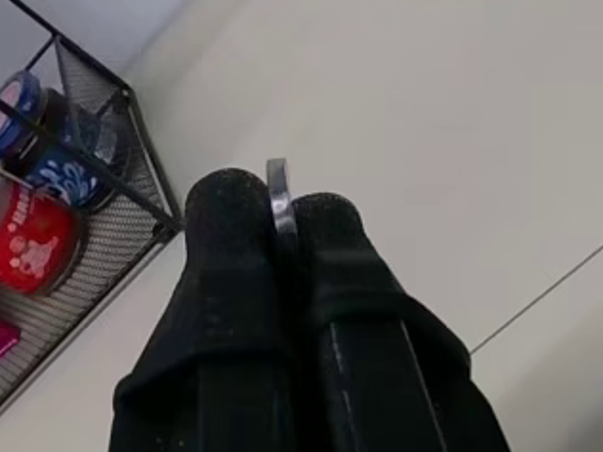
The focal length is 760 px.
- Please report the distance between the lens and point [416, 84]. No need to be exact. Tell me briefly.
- 13 in or so.
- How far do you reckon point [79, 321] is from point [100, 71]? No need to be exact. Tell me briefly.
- Somewhere around 8 in.
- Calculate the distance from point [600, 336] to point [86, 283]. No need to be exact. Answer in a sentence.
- It comes to 11 in.
